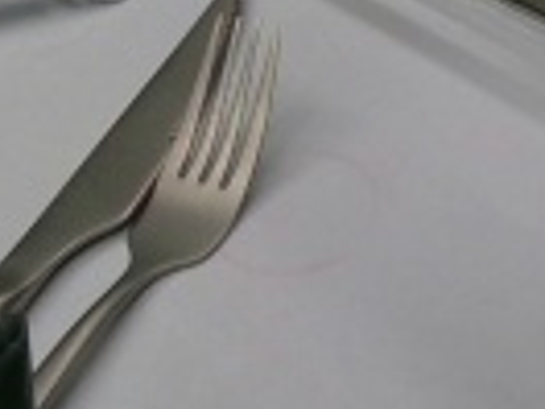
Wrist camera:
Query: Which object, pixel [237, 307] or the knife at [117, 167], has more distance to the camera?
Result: The knife at [117, 167], by depth.
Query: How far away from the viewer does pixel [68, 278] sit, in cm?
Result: That's 20.2 cm.
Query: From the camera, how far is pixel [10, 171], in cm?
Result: It's 23.3 cm away.
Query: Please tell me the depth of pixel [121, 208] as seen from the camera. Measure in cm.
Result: I'd estimate 21.1 cm.
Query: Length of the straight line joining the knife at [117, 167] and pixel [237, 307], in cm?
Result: Approximately 5.4 cm.
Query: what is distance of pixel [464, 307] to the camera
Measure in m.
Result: The depth is 0.178 m.
